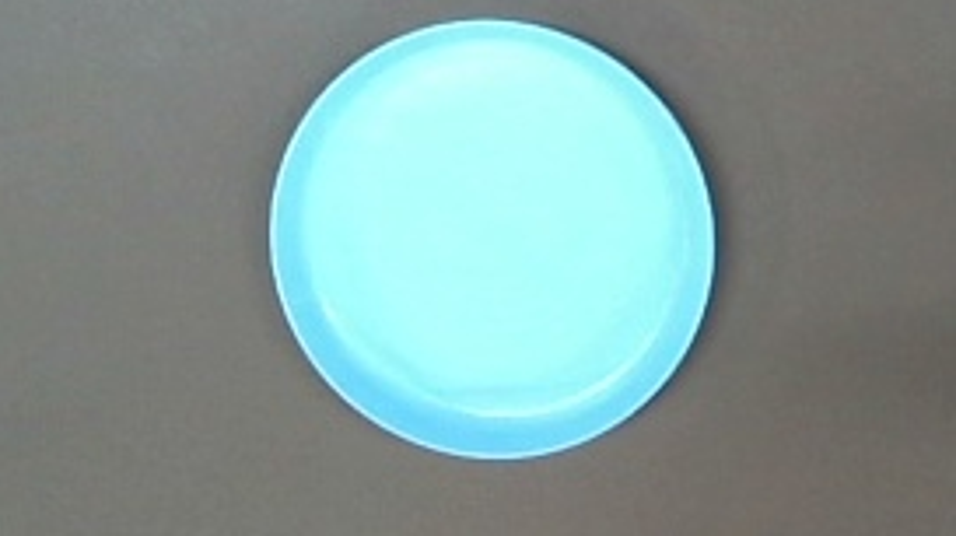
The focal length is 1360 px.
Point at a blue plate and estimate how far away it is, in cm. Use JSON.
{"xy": [495, 225], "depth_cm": 58.2}
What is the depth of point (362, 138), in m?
0.574
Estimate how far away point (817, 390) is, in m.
0.597
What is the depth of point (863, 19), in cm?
56.4
